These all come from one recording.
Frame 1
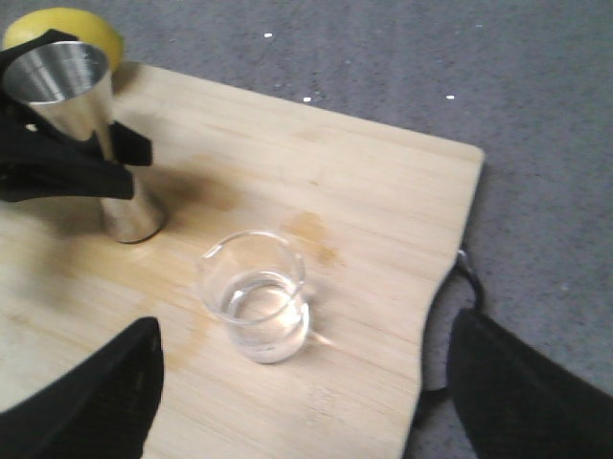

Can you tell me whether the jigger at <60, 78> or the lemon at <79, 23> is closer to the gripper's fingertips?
the jigger
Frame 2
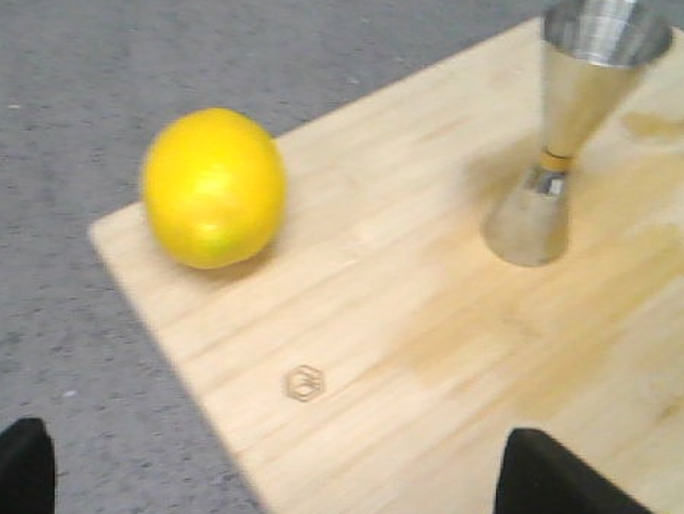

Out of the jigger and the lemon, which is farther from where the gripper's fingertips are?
the jigger
